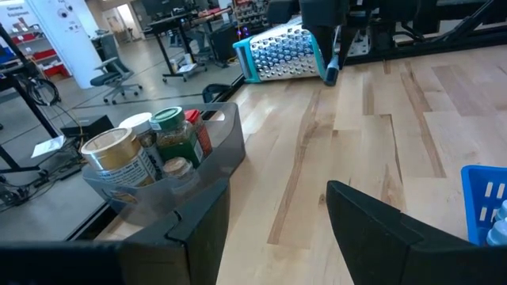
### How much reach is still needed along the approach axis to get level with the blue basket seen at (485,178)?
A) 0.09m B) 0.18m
A

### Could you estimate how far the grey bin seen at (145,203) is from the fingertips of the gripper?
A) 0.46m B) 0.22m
B

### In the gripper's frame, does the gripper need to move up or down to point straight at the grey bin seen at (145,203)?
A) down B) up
A

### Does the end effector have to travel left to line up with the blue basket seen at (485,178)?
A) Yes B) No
B

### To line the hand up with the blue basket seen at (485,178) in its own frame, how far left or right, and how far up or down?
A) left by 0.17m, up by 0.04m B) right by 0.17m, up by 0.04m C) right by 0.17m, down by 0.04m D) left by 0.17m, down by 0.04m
C

